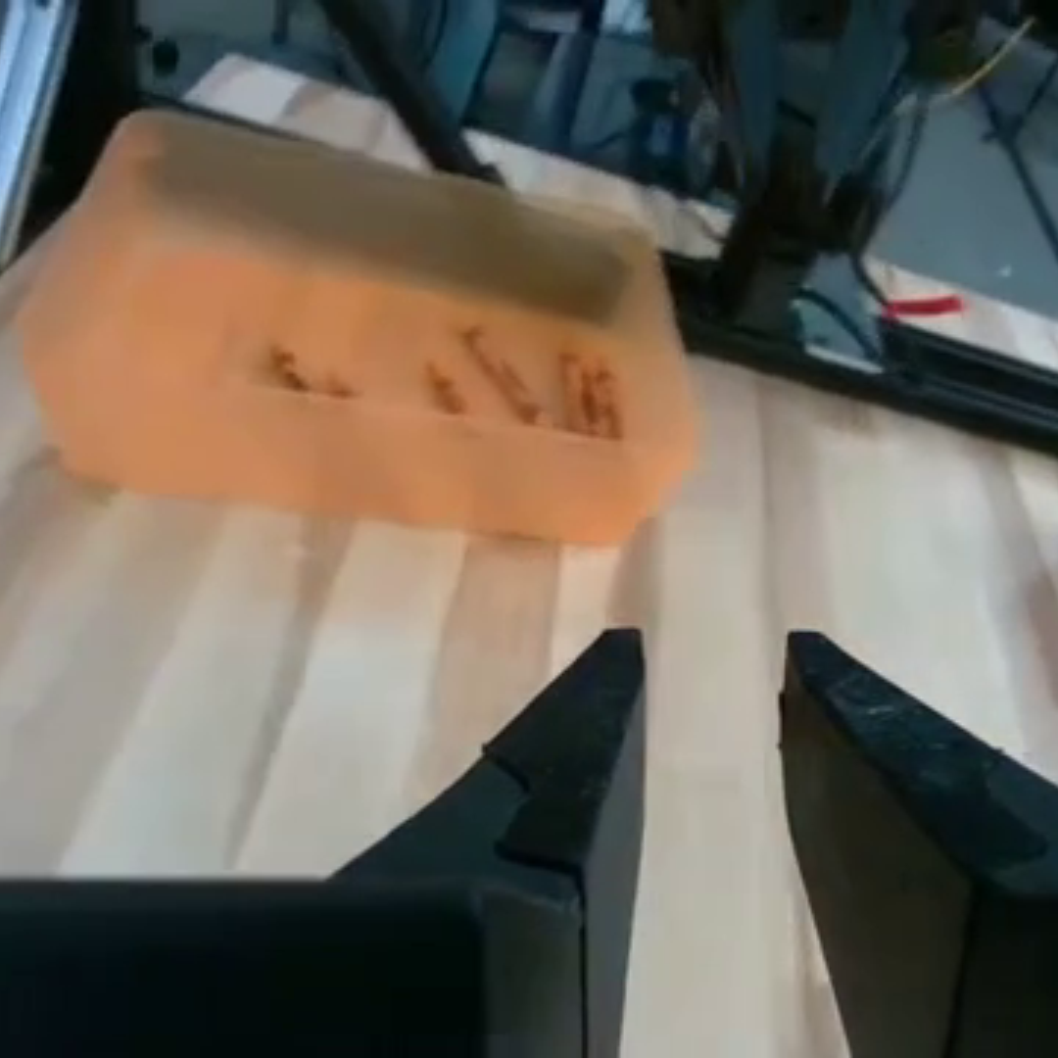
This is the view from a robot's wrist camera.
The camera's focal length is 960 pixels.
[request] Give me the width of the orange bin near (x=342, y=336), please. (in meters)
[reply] approximately 0.251 m
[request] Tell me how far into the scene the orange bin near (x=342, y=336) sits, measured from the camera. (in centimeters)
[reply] approximately 46.8 cm
